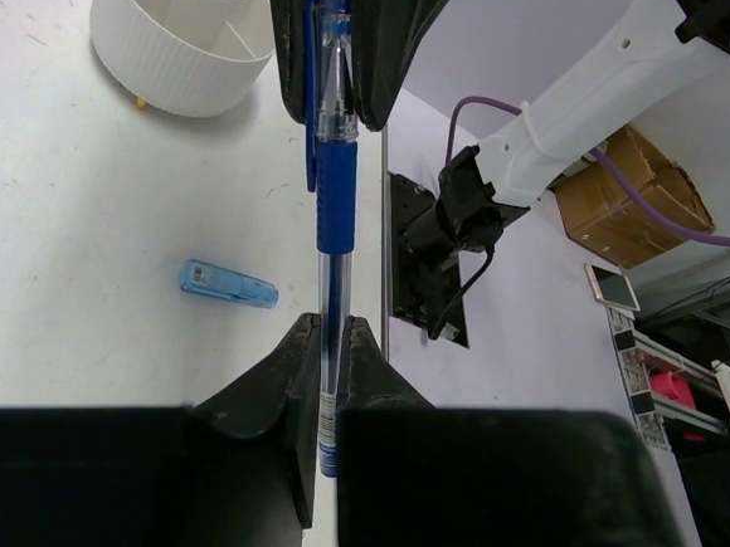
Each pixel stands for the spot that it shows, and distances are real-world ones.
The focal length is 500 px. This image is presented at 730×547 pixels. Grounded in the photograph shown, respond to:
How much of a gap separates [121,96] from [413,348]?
1.204 feet

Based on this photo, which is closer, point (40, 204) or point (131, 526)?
point (131, 526)

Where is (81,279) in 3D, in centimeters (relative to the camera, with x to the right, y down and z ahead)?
(-20.0, 0.4, 34.1)

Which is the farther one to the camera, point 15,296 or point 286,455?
point 15,296

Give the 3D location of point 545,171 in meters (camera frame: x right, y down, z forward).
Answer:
(0.160, -0.090, 0.441)

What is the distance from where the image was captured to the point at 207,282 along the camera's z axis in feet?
1.272

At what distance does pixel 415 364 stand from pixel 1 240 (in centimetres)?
37.0

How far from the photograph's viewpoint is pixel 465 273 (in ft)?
2.111

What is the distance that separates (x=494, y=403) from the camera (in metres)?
0.565

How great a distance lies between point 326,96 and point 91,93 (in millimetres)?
387

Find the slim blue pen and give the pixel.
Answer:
[334,205]

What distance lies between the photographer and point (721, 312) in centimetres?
252.1

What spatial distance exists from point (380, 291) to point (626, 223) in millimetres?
548

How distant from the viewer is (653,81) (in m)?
0.351

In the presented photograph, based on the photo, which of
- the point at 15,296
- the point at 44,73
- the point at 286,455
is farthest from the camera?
the point at 44,73

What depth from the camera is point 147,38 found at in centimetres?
36.9

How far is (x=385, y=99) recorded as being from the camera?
0.393 ft

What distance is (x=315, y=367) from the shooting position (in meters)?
0.113
